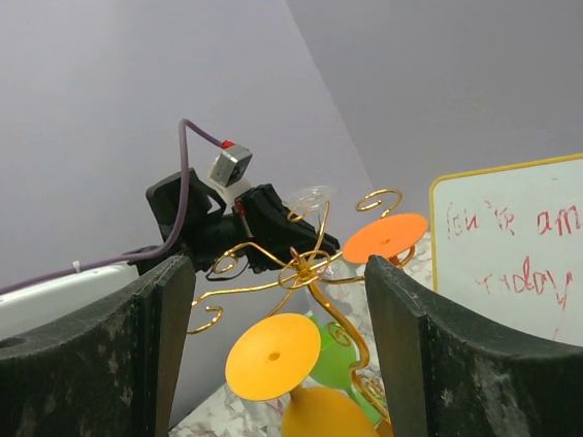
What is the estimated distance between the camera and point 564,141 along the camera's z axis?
610 mm

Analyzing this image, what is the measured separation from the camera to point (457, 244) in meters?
0.60

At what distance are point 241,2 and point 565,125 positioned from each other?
64.5 centimetres

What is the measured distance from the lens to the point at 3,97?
2.090 feet

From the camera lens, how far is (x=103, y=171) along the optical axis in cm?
72.3

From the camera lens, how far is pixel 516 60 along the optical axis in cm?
59.5

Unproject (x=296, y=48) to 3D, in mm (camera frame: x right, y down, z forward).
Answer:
(12, -384, 907)

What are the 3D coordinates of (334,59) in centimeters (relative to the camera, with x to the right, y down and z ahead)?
(9.6, -35.3, 88.7)

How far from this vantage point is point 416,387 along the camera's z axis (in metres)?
0.09

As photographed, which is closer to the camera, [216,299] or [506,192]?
[506,192]

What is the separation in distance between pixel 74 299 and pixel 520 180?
578mm

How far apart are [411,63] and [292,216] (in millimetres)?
433

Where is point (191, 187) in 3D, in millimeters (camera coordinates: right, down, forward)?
(-124, -39, 503)

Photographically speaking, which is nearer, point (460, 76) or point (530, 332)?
point (530, 332)

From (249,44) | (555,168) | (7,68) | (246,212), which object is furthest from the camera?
(249,44)

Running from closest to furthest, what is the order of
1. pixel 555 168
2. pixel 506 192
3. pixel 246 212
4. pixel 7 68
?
pixel 246 212 < pixel 555 168 < pixel 506 192 < pixel 7 68

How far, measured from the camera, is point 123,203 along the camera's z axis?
744mm

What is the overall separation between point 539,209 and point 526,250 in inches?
2.24

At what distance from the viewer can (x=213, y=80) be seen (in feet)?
2.67

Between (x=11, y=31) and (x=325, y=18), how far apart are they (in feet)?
1.86

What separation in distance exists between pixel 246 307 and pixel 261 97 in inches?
18.09

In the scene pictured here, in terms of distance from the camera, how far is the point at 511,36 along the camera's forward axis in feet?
1.90

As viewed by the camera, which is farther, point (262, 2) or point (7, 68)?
point (262, 2)
